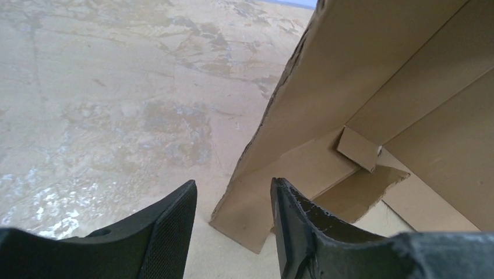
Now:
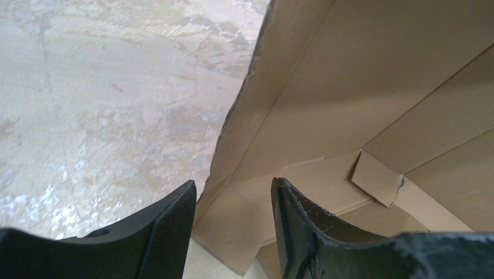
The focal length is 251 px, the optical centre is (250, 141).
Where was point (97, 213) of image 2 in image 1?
[75, 192]
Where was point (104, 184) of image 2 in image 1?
[83, 167]
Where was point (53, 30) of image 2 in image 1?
[43, 29]
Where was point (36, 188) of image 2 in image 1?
[21, 168]
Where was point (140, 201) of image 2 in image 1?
[114, 183]
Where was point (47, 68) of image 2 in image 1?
[36, 64]
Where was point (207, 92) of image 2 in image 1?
[184, 88]
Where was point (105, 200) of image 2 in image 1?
[82, 181]
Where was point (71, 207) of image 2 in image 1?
[52, 186]
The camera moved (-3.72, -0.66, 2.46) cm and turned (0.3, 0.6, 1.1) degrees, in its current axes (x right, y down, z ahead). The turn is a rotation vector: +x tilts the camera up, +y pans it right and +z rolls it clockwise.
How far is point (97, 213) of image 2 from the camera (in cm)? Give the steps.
Match in image 1: (75, 192)
Lens distortion: small
Without the rotation = (75, 192) rotated by (-0.3, -0.6, -1.1) degrees = (72, 197)
Parallax in x = 72 - 97 = -25 px
Pixels from centre = 72 - 250 = -178 px
Depth = (focal length * move right - pixels from centre * move ahead) / parallax = (251 * (-3.72) - (-178) * 2.46) / (-25) = (-933.72 - (-437.88)) / (-25) = -495.84 / (-25) = 19.8 cm
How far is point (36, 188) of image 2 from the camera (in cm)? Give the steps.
Match in image 1: (21, 168)
Lens distortion: small
Without the rotation = (21, 168) rotated by (-0.3, -0.6, -1.1) degrees = (17, 174)
Parallax in x = 17 - 36 = -19 px
Pixels from centre = 17 - 250 = -233 px
Depth = (focal length * move right - pixels from centre * move ahead) / parallax = (251 * (-3.72) - (-233) * 2.46) / (-19) = (-933.72 - (-573.18)) / (-19) = -360.54 / (-19) = 19.0 cm
